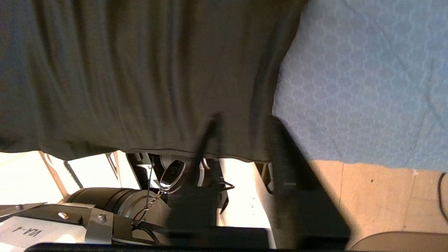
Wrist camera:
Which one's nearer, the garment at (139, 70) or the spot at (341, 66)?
The spot at (341, 66), I think.
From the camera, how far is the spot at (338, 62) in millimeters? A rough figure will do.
I'd estimate 131 millimetres.
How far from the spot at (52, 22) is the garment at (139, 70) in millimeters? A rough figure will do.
Looks like 74 millimetres.
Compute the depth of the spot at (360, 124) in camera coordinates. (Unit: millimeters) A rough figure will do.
Depth: 157 millimetres.
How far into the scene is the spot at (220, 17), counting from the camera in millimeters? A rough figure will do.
Maybe 130 millimetres.
